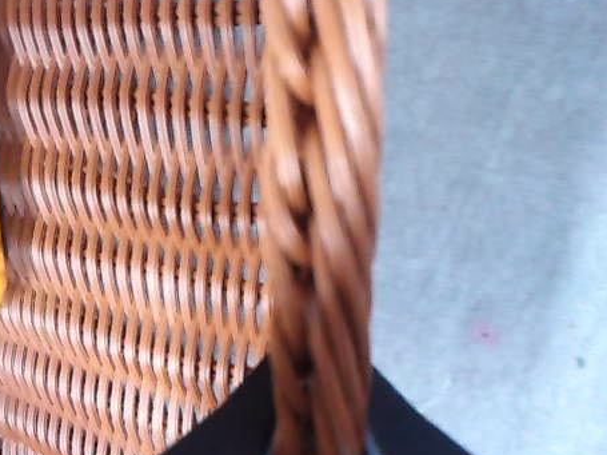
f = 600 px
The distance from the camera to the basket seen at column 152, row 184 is 7 in.
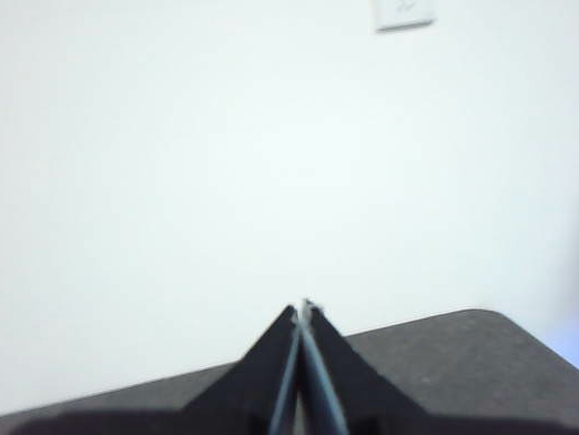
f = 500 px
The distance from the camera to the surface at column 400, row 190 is 30 in.
